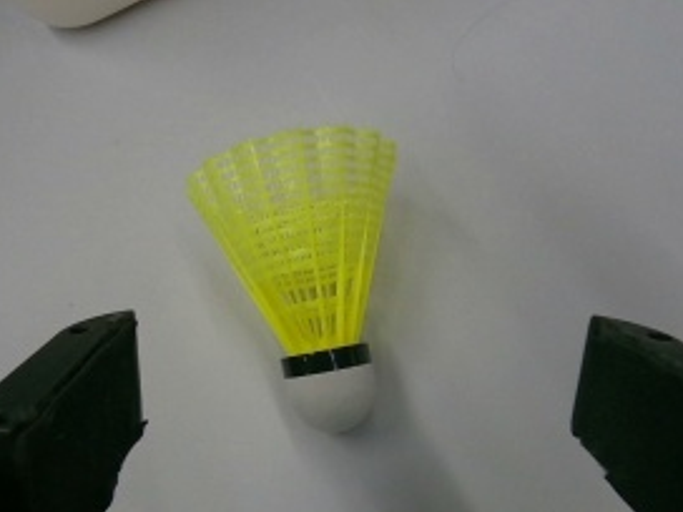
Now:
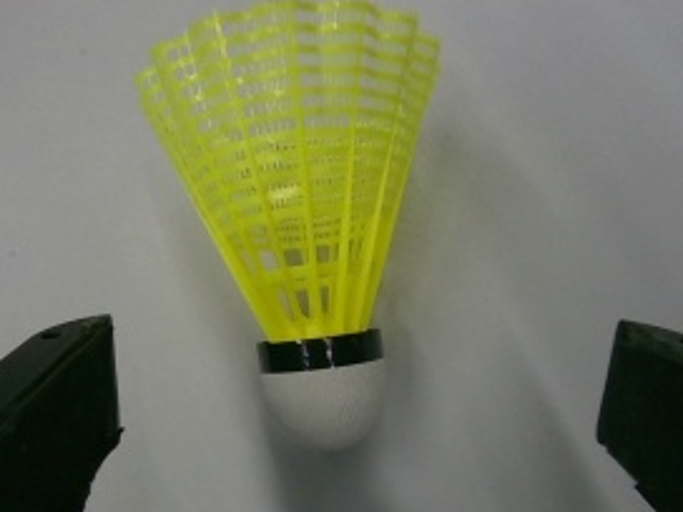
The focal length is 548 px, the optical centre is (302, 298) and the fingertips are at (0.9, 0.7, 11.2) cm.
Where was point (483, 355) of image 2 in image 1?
[445, 357]
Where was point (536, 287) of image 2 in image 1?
[480, 307]
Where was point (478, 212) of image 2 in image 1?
[433, 255]
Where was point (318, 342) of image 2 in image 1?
[324, 353]
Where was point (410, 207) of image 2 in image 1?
[383, 254]
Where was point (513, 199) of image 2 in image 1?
[458, 245]
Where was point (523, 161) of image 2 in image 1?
[464, 218]
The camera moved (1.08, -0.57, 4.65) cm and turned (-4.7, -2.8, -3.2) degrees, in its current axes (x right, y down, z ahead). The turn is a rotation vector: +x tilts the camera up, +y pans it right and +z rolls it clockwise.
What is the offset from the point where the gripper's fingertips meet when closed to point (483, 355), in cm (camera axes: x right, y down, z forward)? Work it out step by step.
Match in image 1: (445, 357)
Lens distortion: small
Without the rotation = (445, 357) rotated by (4.7, 2.8, 3.2) degrees = (471, 321)
Parallax in y = 321 - 355 = -34 px
Pixels from centre = 321 - 298 = 23 px
Depth = (focal length * move down - pixels from centre * move ahead) / parallax = (548 * (-0.57) - 23 * 4.65) / (-34) = (-312.36 - 106.95) / (-34) = -419.31 / (-34) = 12.3 cm
Right of the camera = (x - centre x) * depth / focal length = (483 - 302) * 12.3 / 548 = 4.1 cm
Down from the camera = (y - centre y) * depth / focal length = (355 - 298) * 12.3 / 548 = 1.3 cm
From the fingertips = (right, down, depth) - fingertips = (4.1, 1.3, 12.3) - (0.9, 0.7, 11.2) = (3.2, 0.6, 1.1) cm
Between the fingers? maybe
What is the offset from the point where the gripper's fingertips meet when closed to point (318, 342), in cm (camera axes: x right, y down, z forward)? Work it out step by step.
Match in image 1: (324, 353)
Lens distortion: small
Without the rotation = (324, 353) rotated by (4.7, 2.8, 3.2) degrees = (349, 310)
Parallax in y = 310 - 342 = -32 px
Pixels from centre = 310 - 298 = 12 px
Depth = (focal length * move down - pixels from centre * move ahead) / parallax = (548 * (-0.57) - 12 * 4.65) / (-32) = (-312.36 - 55.8) / (-32) = -368.16 / (-32) = 11.5 cm
Right of the camera = (x - centre x) * depth / focal length = (318 - 302) * 11.5 / 548 = 0.3 cm
Down from the camera = (y - centre y) * depth / focal length = (342 - 298) * 11.5 / 548 = 0.9 cm
From the fingertips = (right, down, depth) - fingertips = (0.3, 0.9, 11.5) - (0.9, 0.7, 11.2) = (-0.6, 0.2, 0.3) cm
Between the fingers? yes
